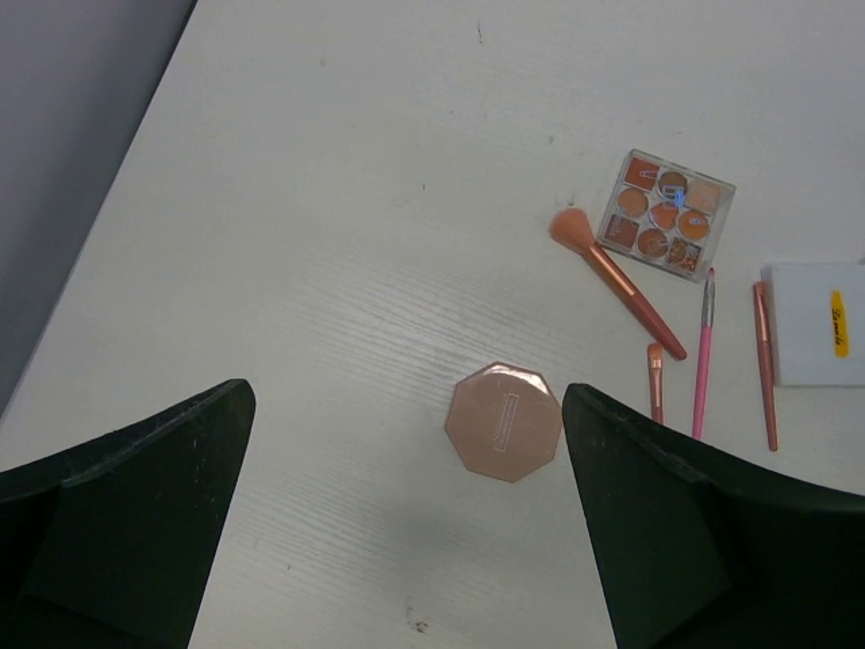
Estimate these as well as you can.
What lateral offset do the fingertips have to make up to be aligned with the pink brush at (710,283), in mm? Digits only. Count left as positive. -181
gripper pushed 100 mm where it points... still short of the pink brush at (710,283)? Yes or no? Yes
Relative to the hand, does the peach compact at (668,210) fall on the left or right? right
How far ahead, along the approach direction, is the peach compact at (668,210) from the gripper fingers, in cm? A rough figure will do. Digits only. 19
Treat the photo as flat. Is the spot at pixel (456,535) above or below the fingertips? Below
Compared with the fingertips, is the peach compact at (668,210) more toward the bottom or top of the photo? Top
